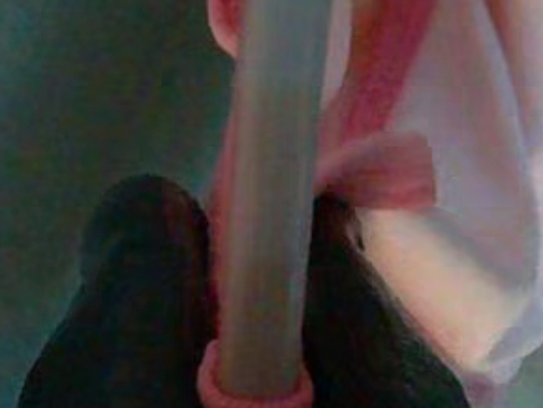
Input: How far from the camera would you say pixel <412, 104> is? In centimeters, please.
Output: The depth is 11.0cm.
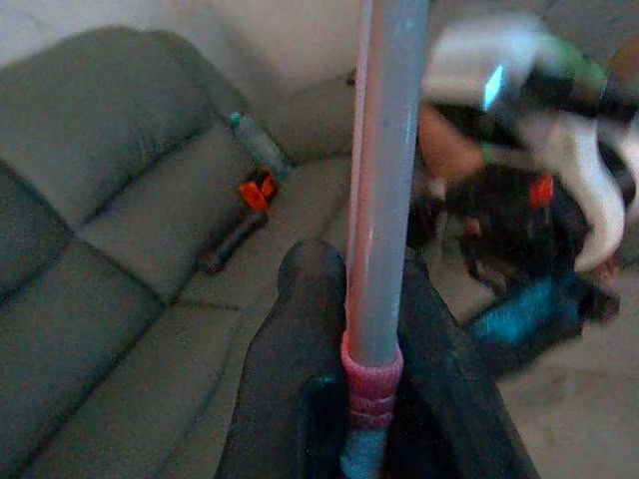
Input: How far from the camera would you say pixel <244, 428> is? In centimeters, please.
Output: The depth is 5.5cm.
